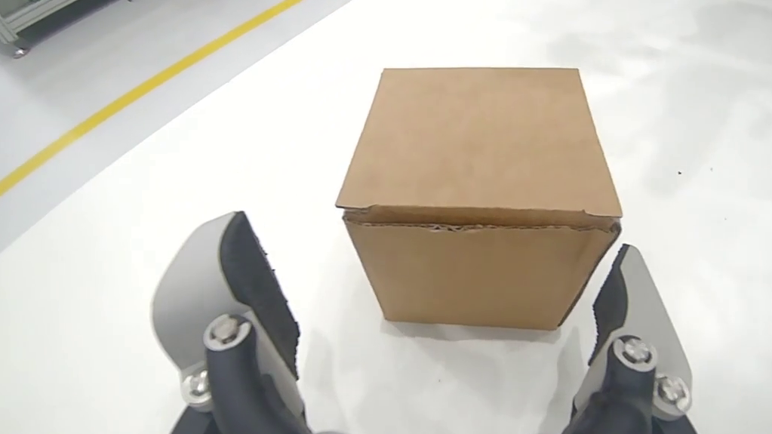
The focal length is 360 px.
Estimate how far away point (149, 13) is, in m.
1.907
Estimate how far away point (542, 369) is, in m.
0.160
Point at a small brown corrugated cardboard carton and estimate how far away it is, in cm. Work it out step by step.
Pixel: (477, 197)
Edges: (338, 199), (617, 199)
Apparent size = 617 - 338 = 279 px
Real size ≈ 8.3 cm
Depth = focal length × real size / apparent size = 360 × 8.3 / 279 = 10.7 cm
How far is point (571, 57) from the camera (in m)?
0.295
